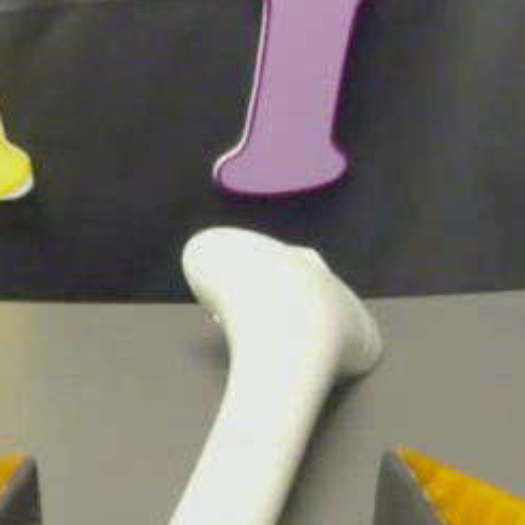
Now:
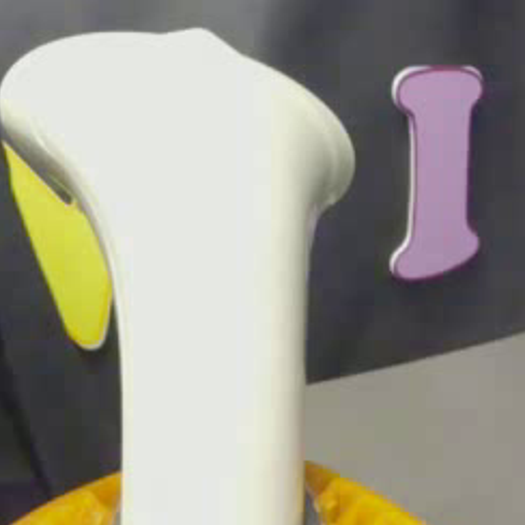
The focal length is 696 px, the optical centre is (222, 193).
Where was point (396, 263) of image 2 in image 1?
[223, 170]
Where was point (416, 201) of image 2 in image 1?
[259, 100]
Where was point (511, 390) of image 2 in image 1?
[155, 393]
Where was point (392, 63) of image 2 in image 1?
out of view
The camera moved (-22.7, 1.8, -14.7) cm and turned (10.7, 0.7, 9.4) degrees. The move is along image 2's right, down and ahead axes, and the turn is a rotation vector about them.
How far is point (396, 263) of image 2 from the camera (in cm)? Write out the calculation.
Same point in image 1: (223, 170)
Lens distortion: too large to triangulate
Depth: about 85.5 cm
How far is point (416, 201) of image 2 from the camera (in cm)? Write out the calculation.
Same point in image 1: (259, 100)
Lens distortion: too large to triangulate
Depth: about 85.6 cm
